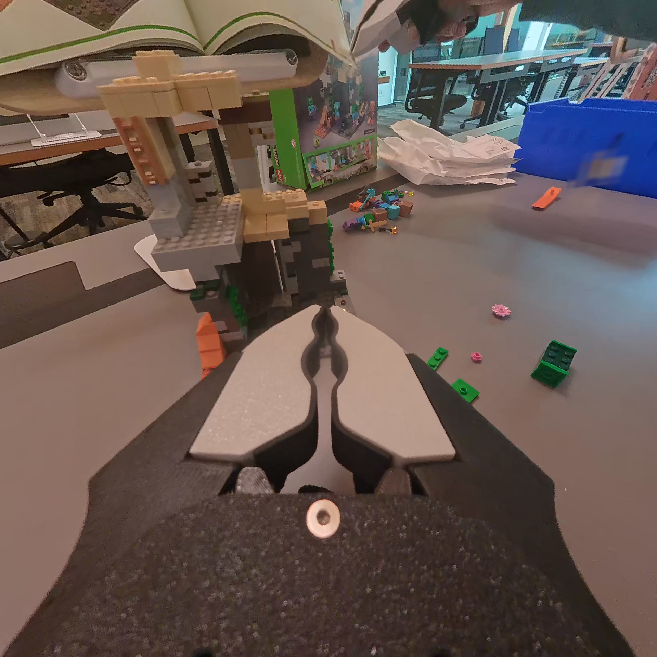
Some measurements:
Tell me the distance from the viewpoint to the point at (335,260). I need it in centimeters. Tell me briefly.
The point at (335,260) lies at roughly 32.6 cm from the camera.
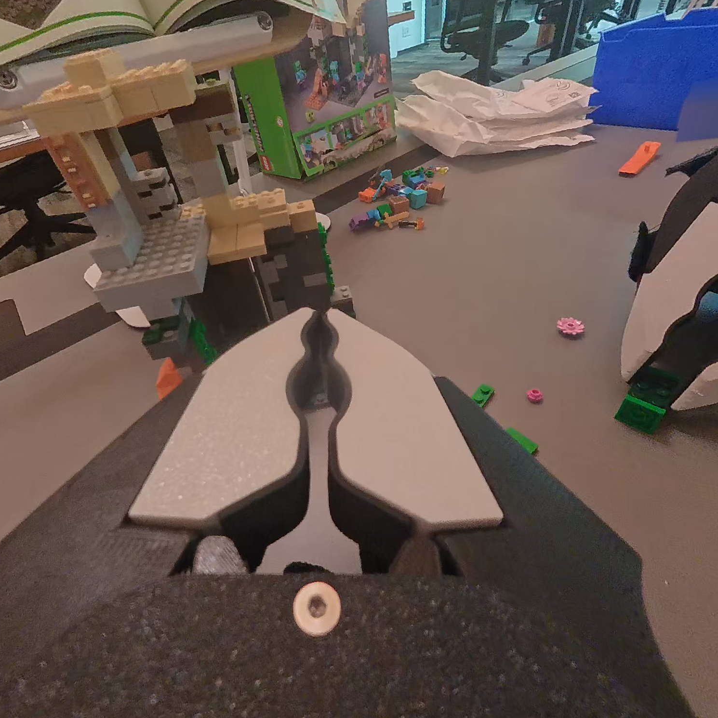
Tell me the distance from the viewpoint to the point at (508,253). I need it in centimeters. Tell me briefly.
The point at (508,253) lies at roughly 33.3 cm from the camera.
